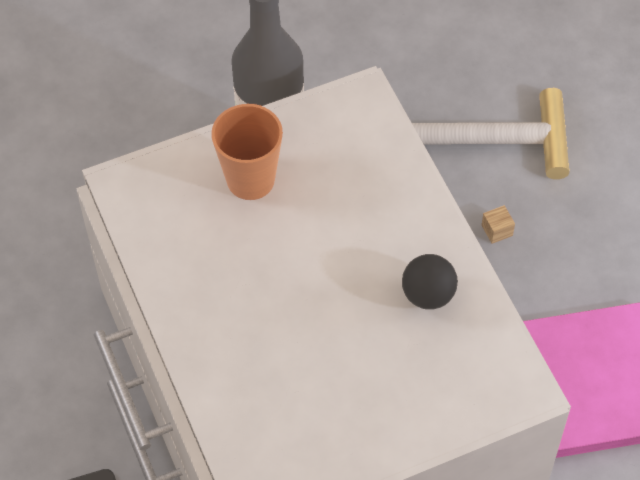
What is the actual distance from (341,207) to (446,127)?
329 millimetres

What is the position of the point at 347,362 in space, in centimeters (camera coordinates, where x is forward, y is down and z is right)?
(149.8, 11.3, 2.5)

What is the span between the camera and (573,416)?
5.548 ft

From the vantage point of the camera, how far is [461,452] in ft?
4.761

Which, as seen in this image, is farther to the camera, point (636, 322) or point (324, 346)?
point (636, 322)

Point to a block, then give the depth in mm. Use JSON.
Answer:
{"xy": [498, 224], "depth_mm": 1804}

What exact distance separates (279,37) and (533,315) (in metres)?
0.412

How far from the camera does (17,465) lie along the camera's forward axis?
169.0 centimetres

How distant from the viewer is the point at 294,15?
1.989 m

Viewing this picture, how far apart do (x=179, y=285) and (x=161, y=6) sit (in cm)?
56.6

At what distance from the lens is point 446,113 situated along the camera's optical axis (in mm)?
1913

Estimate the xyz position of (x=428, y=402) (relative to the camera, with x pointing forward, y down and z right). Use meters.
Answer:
(1.477, 0.147, 0.098)

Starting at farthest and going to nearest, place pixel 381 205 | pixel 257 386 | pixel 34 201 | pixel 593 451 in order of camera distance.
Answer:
pixel 34 201, pixel 593 451, pixel 381 205, pixel 257 386

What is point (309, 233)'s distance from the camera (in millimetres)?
1569

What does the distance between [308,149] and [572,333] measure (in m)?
0.360

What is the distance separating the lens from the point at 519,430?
57.55 inches

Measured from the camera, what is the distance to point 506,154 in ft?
6.179

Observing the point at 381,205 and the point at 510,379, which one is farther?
the point at 381,205

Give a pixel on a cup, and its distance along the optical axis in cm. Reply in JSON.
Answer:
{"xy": [248, 142], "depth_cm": 158.7}
